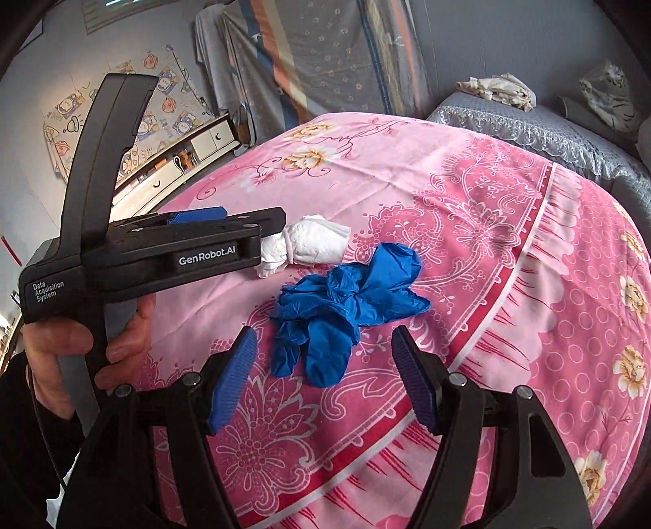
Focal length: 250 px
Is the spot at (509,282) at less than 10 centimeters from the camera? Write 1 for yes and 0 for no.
0
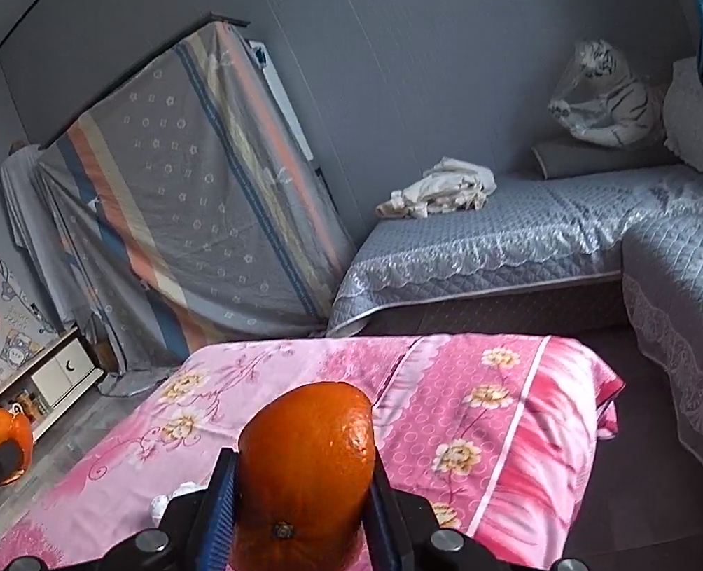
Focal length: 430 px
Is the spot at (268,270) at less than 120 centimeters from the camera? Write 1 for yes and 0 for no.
0
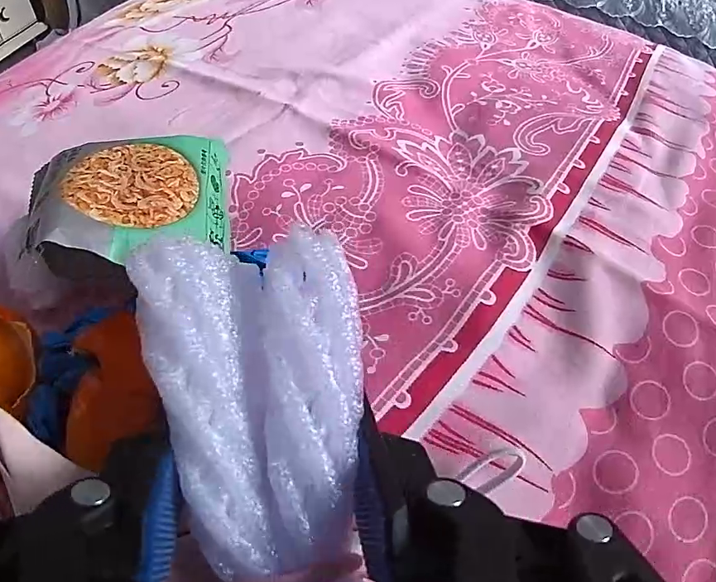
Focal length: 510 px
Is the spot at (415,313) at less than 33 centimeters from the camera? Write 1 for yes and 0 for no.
1
